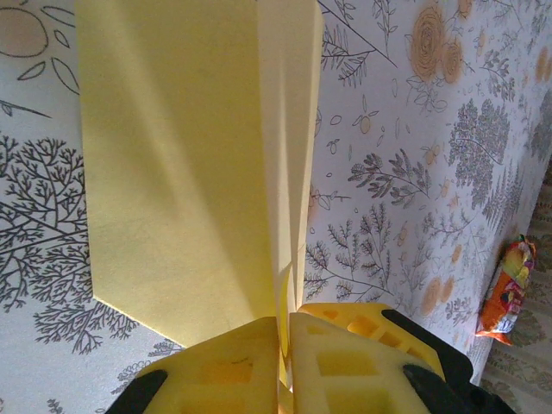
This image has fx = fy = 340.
Prompt: Camera-to-folded paper seen at x=181, y=164 range?
Response: 11.6cm

Prompt: Estimate the distance between the camera and the point at x=335, y=133.
Response: 17.0cm

Prompt: Check: the point at x=137, y=27 nearer than 20cm to camera? Answer yes or no.
Response: yes

Prompt: Estimate the true distance between the folded paper seen at x=181, y=164 and the point at x=335, y=133.
Response: 8.5cm

Prompt: Give me the depth of the point at x=117, y=76.
Response: 9.7cm

Prompt: For this image, determine the depth of the point at x=282, y=141.
Response: 14.6cm

Prompt: Estimate the true distance between the point at x=137, y=27 and the point at x=520, y=344.
Response: 74.3cm

Prompt: Pick the nearer of the point at x=88, y=72 and the point at x=177, y=279.
Response: the point at x=88, y=72

